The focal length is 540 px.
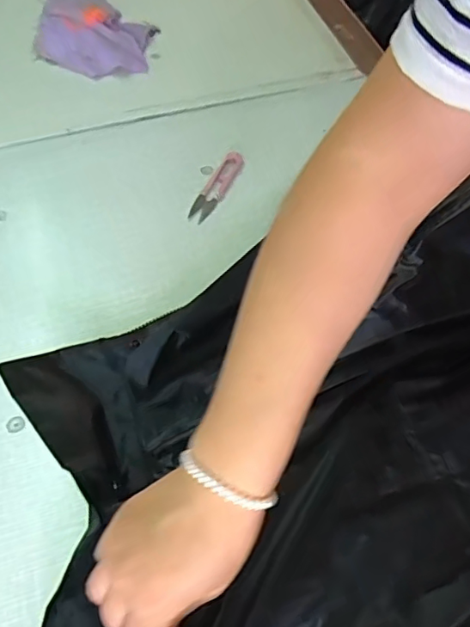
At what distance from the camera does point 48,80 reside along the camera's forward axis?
70.4cm

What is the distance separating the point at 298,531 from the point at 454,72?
30.4 centimetres

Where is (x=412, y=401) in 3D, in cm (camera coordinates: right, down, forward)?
(14.5, 7.2, 43.3)

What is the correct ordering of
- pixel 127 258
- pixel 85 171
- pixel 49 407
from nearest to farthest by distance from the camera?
pixel 49 407 < pixel 127 258 < pixel 85 171

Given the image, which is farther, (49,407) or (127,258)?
(127,258)

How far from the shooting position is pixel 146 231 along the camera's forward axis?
1.812ft

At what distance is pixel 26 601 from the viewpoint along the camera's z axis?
1.233ft

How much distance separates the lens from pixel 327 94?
0.669 meters

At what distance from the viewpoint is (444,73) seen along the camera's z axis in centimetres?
24.6

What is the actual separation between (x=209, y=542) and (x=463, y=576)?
0.607 feet

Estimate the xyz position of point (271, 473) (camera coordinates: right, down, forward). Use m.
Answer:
(0.021, 0.090, 0.302)

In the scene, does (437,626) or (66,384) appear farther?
(66,384)

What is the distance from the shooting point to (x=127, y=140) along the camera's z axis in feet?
2.054

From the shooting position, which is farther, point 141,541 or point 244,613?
point 244,613

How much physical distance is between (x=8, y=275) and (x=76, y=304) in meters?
0.082

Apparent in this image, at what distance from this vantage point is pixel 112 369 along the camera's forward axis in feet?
1.477

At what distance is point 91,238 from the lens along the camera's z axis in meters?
0.550

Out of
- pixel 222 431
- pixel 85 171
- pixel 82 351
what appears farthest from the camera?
pixel 85 171

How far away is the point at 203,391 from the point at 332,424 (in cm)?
11.0

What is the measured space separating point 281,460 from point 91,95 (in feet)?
1.948

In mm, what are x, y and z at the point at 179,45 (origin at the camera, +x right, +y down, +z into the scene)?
(-79, -382, 772)

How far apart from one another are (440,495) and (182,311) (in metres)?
0.257

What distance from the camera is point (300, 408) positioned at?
0.306 metres
